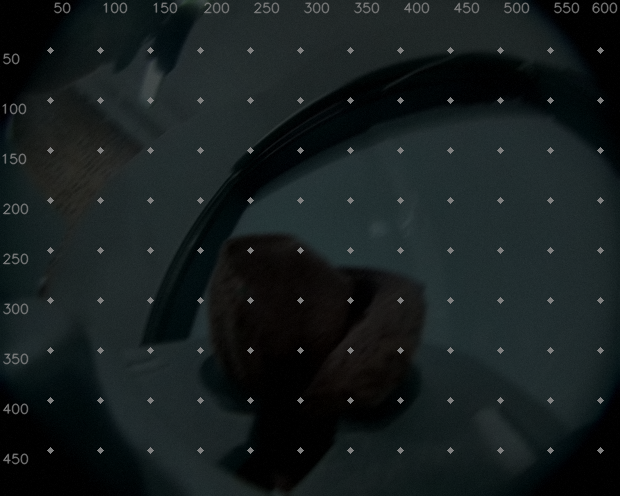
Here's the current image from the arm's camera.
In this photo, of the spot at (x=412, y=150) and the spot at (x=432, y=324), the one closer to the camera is the spot at (x=432, y=324).
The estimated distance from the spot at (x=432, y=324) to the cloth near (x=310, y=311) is 3.0 in.
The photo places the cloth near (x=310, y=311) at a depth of 3.0 in.
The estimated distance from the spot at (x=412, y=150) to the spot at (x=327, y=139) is 8.6 in.
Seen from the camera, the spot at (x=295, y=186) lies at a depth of 11.8 in.
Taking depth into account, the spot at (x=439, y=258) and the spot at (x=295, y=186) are 11.1 in apart.
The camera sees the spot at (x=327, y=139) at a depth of 12.1 in.
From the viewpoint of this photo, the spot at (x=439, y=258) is 3.4 in away.
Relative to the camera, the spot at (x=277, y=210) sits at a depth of 11.2 in.
